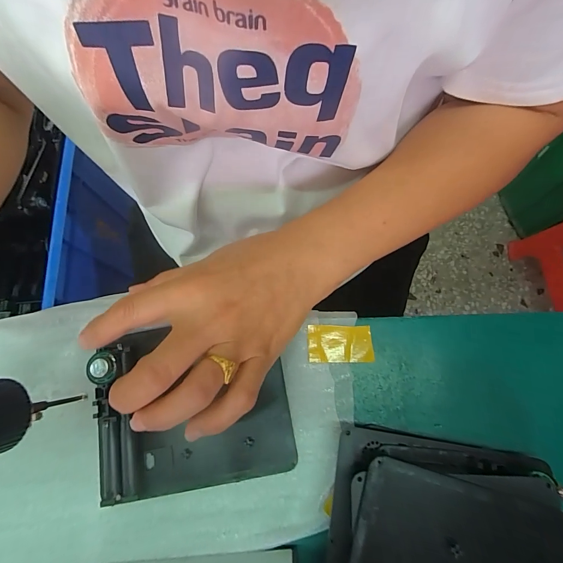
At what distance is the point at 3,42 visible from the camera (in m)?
0.18

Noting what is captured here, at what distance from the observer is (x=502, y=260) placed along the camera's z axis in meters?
1.00

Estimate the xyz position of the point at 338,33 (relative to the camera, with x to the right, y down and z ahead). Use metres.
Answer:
(0.023, -0.099, 0.128)

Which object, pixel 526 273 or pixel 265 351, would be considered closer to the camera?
pixel 265 351

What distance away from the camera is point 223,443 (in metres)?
0.22

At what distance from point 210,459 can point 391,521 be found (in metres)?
0.12

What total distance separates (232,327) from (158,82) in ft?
0.41

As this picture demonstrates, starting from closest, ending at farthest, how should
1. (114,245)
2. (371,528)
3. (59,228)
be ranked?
(371,528)
(59,228)
(114,245)

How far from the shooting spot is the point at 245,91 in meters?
0.15

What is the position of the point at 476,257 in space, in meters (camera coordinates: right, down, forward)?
(0.612, -0.075, 1.005)

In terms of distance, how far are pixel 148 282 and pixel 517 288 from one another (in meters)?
1.10

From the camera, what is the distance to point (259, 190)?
0.27m

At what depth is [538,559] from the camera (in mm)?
158

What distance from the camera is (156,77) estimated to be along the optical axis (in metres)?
0.15

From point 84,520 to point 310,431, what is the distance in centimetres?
16.1

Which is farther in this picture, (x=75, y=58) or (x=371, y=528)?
(x=371, y=528)

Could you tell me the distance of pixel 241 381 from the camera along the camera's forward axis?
180 mm

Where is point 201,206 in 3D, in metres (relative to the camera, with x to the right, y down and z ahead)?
(-0.070, -0.066, 0.281)

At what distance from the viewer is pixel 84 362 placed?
0.803ft

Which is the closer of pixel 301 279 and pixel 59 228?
pixel 301 279

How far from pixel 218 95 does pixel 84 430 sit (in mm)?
235

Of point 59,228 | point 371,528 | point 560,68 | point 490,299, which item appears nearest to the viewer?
point 371,528

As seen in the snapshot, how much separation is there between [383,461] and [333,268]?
114 mm
